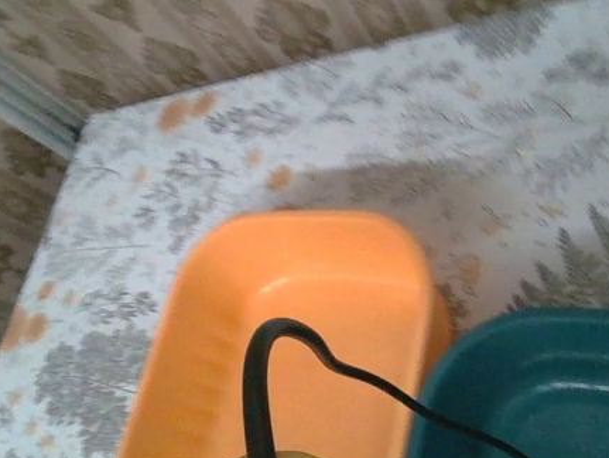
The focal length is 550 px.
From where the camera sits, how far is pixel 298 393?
32.3cm

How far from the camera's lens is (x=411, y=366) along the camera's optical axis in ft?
0.754

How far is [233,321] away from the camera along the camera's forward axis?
35.8 cm

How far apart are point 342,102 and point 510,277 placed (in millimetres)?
188

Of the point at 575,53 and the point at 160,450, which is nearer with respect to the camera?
the point at 160,450

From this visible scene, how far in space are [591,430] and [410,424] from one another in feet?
0.279

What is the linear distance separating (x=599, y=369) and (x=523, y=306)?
0.054m

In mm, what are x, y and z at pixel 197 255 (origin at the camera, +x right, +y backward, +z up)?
(-65, -331, -16)

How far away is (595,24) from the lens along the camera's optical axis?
1.090 feet

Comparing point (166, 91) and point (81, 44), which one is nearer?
point (81, 44)

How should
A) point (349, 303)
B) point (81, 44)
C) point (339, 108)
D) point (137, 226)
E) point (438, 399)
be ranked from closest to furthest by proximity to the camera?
point (438, 399), point (349, 303), point (339, 108), point (137, 226), point (81, 44)

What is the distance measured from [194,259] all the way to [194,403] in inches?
3.52

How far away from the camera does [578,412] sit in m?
0.245

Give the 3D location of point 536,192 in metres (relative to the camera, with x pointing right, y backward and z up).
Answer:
(0.124, -0.306, 0.019)

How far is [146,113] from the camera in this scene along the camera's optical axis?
559 millimetres

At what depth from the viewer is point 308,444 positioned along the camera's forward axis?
12.03 inches

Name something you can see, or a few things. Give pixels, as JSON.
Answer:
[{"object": "black cable", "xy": [256, 399]}]

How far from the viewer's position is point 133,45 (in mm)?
518
